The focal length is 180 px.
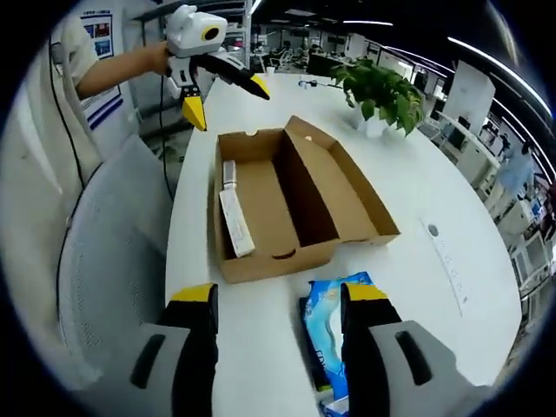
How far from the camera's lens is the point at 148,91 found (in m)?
1.22

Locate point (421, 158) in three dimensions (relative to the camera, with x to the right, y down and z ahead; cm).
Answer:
(58.6, -19.1, 56.6)

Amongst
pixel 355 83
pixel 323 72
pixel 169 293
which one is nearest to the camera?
pixel 169 293

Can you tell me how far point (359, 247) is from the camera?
31.1 centimetres

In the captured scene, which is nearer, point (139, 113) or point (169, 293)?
point (169, 293)

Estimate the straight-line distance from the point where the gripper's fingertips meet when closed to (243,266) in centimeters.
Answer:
9.7

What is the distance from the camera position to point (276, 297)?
0.820ft

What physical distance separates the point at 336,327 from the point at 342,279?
0.07 m

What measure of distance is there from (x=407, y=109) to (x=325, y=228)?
19.71 inches

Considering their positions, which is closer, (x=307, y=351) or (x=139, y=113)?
(x=307, y=351)

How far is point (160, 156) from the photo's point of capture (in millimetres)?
1574

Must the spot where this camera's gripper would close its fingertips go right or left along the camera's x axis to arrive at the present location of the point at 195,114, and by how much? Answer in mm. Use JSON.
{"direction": "left", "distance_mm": 99}

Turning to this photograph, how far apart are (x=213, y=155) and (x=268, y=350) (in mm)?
461

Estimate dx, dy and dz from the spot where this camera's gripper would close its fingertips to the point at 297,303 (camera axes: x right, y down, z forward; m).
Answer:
(0.016, 0.092, 0.118)

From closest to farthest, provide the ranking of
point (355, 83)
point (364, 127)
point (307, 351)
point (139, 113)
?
point (307, 351), point (355, 83), point (364, 127), point (139, 113)

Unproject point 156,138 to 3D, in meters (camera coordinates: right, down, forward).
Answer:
(-1.473, -0.802, 1.747)

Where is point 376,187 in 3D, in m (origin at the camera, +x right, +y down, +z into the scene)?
(0.250, -0.046, 0.422)

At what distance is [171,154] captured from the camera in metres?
1.67

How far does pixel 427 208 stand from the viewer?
1.270 ft

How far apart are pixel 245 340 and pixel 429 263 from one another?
39.0cm

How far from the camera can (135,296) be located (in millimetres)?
203

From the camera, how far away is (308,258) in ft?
0.77

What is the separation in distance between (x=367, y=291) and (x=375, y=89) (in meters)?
0.61

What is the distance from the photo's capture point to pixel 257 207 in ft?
1.16

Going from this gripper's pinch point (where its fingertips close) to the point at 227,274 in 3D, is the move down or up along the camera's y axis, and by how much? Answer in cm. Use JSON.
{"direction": "down", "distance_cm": 3.6}

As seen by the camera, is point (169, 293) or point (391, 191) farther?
point (391, 191)

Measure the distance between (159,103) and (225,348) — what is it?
2090 millimetres
